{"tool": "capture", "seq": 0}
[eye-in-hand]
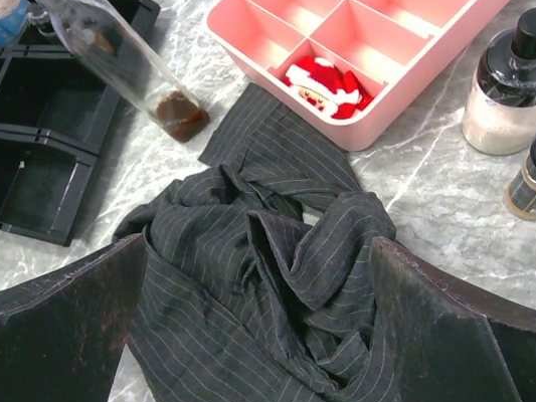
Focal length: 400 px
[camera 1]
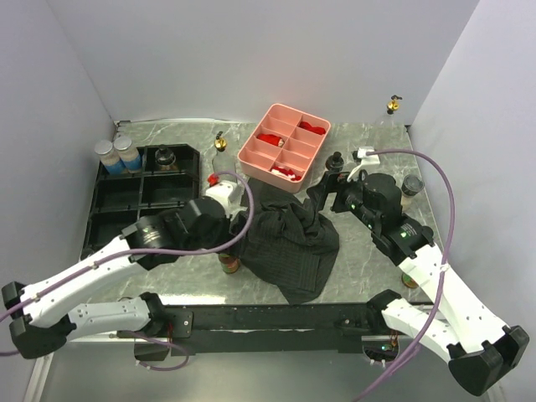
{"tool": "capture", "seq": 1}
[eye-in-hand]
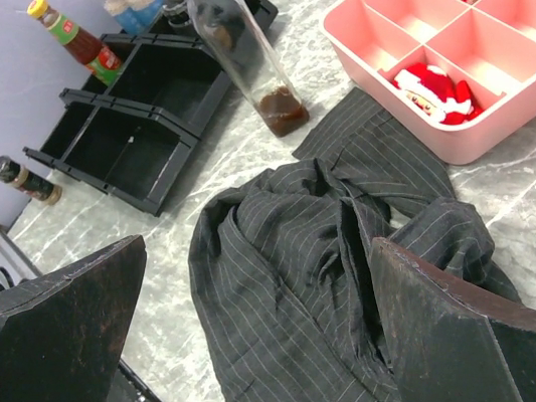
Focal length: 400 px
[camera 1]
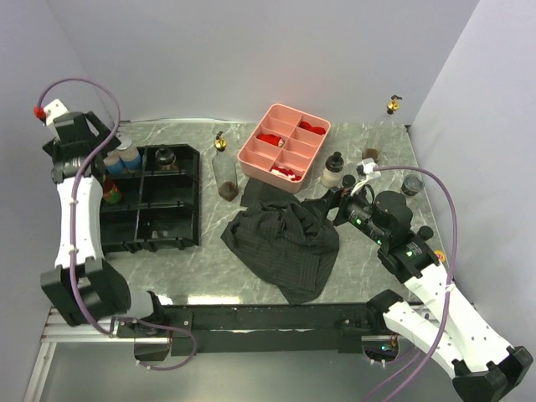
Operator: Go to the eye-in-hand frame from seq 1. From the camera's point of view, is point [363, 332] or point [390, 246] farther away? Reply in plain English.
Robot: The farther one is point [363, 332].
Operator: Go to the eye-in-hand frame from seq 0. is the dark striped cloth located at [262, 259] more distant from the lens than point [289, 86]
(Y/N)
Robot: N.
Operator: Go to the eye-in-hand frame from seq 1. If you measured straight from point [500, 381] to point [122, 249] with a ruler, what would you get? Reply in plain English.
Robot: 0.109 m
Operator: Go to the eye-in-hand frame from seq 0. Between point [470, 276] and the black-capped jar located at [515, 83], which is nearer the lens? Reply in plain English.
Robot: The black-capped jar located at [515, 83].
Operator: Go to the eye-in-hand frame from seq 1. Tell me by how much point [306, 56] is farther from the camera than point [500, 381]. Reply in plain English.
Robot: I'd say 0.502 m.
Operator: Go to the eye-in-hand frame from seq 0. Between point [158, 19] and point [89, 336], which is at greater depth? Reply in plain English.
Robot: Point [158, 19] is deeper.
